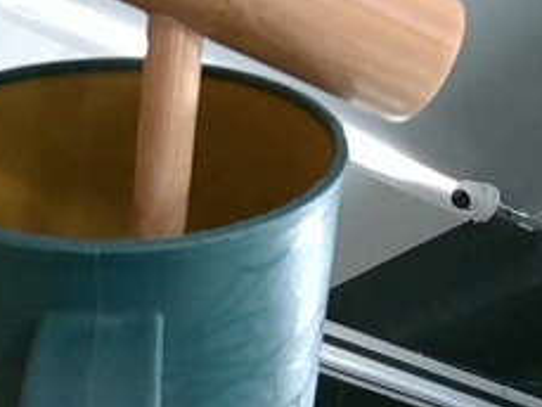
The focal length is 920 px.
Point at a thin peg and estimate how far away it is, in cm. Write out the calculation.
Pixel: (166, 126)
Opposite edges: (137, 125), (196, 131)
Size in pixels = √((196 - 137)² + (131 - 125)²) = 59 px
Real size ≈ 1.0 cm
Depth = focal length × real size / size in pixels = 920 × 1.0 / 59 = 15.6 cm
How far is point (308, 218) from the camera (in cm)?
13.3
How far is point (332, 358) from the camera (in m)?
0.89
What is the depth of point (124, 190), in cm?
19.3
